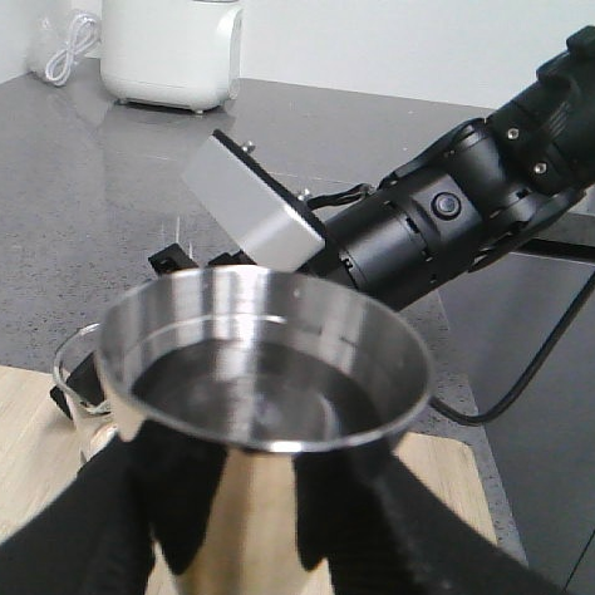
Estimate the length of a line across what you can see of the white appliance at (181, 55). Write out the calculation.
Actual size ≈ 20.4 cm
Edge pixels: (102, 53), (239, 57)
Size in pixels = √((239 − 102)² + (57 − 53)²) = 137 px
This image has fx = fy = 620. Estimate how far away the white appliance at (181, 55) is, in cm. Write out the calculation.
Distance from the camera = focal length × actual size ÷ size in pixels = 620 × 20.4 ÷ 137 = 92.3 cm
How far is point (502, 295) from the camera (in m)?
0.803
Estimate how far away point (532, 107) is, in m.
0.284
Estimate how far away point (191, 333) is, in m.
0.099
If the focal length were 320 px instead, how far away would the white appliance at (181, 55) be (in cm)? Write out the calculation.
Distance from the camera = focal length × actual size ÷ size in pixels = 320 × 20.4 ÷ 137 = 47.6 cm
